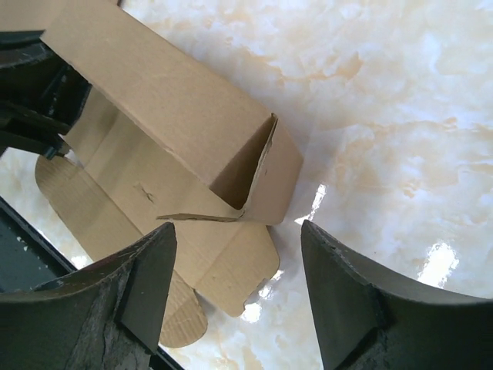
Q: lateral offset of the cardboard at pixel (225, 138) from the end effector's fingertips. Answer in centimetres. Digits only. Use signs: + is left. -> 0.6
How far in front of the tool tip does the cardboard at pixel (225, 138) sit along the tool axis, ignoring sideways offset in centimetres? Digits only. -> 3.3
